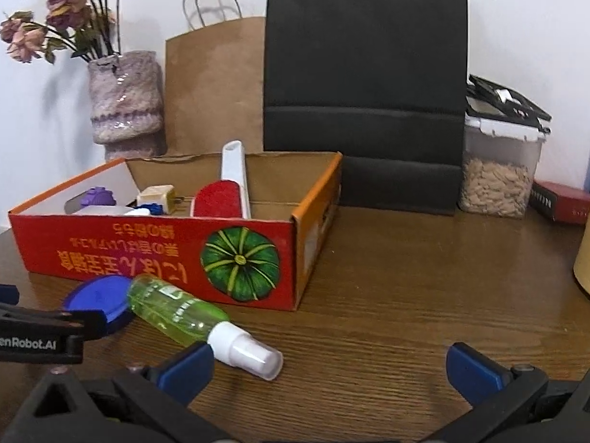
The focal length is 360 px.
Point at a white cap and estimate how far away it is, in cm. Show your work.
Pixel: (235, 348)
Edges: (209, 333), (279, 372)
Span in the image = sqrt((279 - 209)**2 + (372 - 333)**2) = 80 px
True span ~ 4.5 cm
Depth = focal length * true span / span in the image = 360 * 4.5 / 80 = 20.2 cm
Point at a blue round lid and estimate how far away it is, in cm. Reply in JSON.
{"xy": [105, 294], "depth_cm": 23.8}
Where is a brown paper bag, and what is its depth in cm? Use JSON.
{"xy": [214, 64], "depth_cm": 45.7}
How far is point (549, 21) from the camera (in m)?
0.379
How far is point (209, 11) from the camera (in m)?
0.471
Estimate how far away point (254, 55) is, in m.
0.442
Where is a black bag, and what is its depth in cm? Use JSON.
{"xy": [366, 45], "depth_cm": 37.2}
